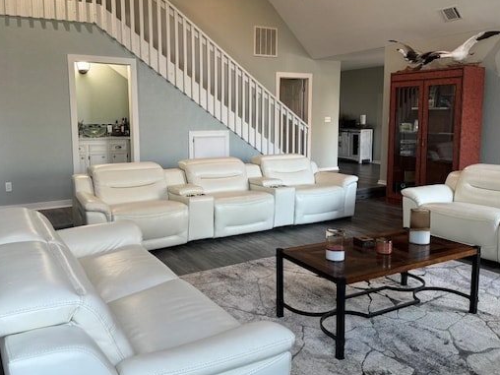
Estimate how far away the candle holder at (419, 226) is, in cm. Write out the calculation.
Edge pixels: (419, 207), (419, 245)
True span ≈ 27.6 cm
Span in pixels = 245 - 207 = 38 px
Focal length ≈ 430 px
Distance = focal length · true span / span in pixels = 430 · 27.6 / 38 = 312.3 cm
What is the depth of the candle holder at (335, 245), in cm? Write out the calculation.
Edge pixels: (335, 228), (335, 262)
True span ≈ 21.8 cm
Span in pixels = 262 - 228 = 34 px
Distance = focal length · true span / span in pixels = 430 · 21.8 / 34 = 275.7 cm
